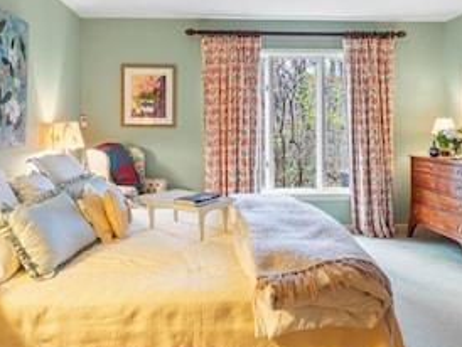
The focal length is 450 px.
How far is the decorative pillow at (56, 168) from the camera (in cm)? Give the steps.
Edge pixels: (27, 159), (86, 172)
Actual span ≈ 42.9 cm
Span in the image = √((86 − 27)² + (172 − 159)²) = 60 px
Depth = focal length × actual span / span in the image = 450 × 42.9 / 60 = 321.8 cm
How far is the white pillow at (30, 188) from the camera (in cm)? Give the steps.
Edge pixels: (13, 192), (50, 179)
Actual span ≈ 22.2 cm
Span in the image = √((50 − 13)² + (192 − 179)²) = 39 px
Depth = focal length × actual span / span in the image = 450 × 22.2 / 39 = 256.2 cm
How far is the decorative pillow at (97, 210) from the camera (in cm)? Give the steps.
Edge pixels: (86, 184), (102, 242)
Actual span ≈ 35.6 cm
Span in the image = √((102 − 86)² + (242 − 184)²) = 60 px
Depth = focal length × actual span / span in the image = 450 × 35.6 / 60 = 267.0 cm
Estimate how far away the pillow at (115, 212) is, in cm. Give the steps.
Edge pixels: (110, 184), (125, 237)
Actual span ≈ 33.1 cm
Span in the image = √((125 − 110)² + (237 − 184)²) = 55 px
Depth = focal length × actual span / span in the image = 450 × 33.1 / 55 = 270.8 cm
